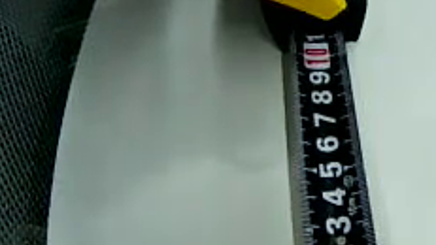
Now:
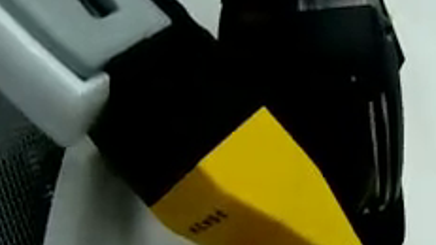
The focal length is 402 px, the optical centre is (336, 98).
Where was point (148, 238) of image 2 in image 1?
[175, 43]
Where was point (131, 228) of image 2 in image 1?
[161, 39]
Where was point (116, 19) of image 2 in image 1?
out of view
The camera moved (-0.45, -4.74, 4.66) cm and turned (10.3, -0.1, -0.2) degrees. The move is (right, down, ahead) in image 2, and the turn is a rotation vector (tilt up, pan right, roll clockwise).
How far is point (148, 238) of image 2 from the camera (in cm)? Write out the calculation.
Same point in image 1: (175, 43)
Lens distortion: too large to triangulate
Depth ≈ 13.5 cm
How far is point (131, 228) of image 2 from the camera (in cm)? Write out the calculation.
Same point in image 1: (161, 39)
Lens distortion: too large to triangulate
Depth ≈ 13.7 cm
